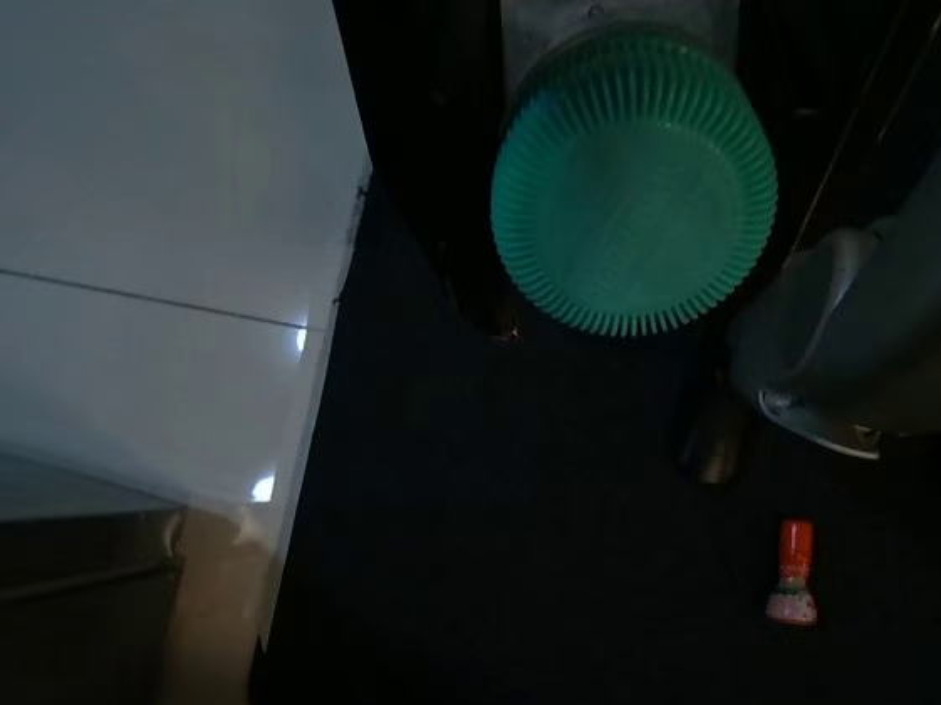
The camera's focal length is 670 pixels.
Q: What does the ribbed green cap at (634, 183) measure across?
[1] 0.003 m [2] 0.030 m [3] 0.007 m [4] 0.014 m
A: 2
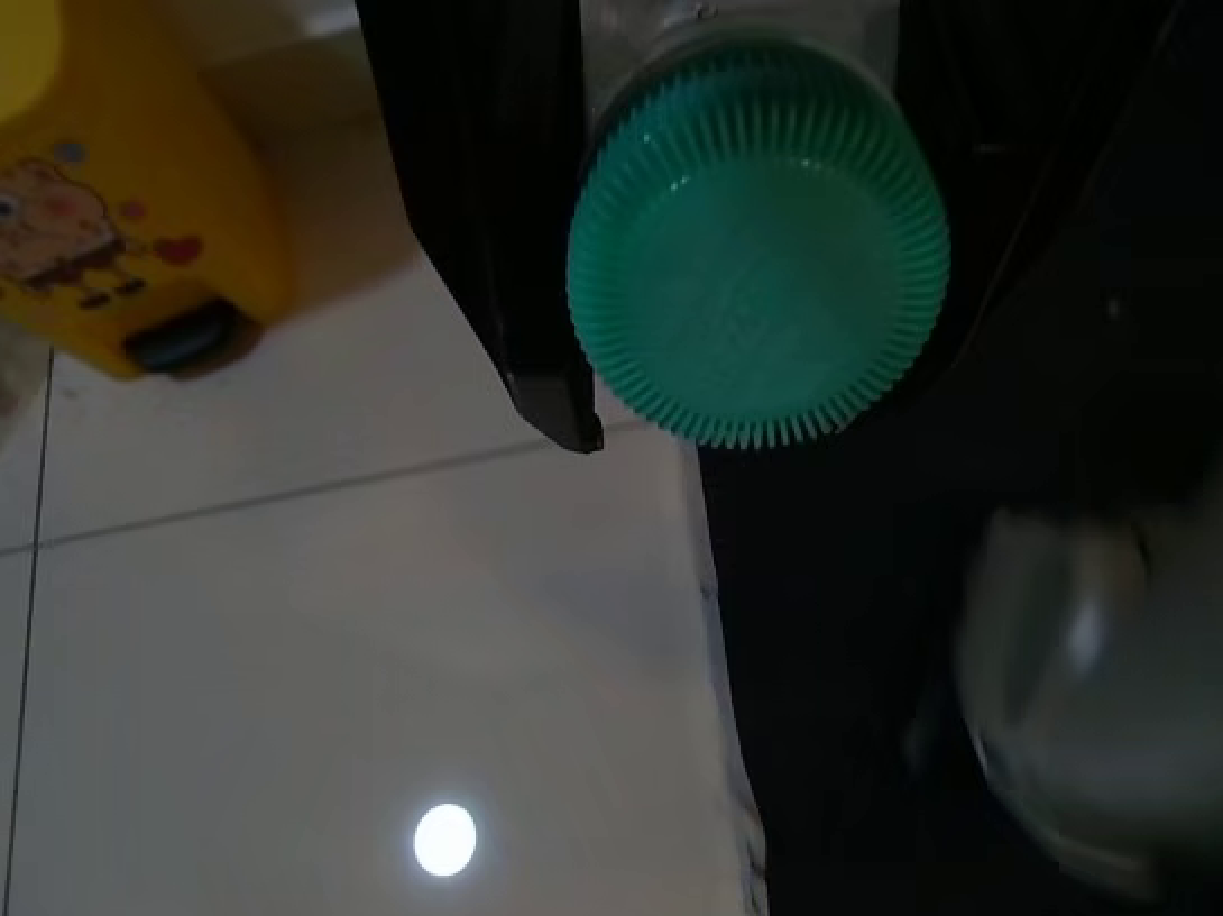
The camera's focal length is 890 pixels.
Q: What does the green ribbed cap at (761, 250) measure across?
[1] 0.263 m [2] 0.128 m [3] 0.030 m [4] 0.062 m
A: 3
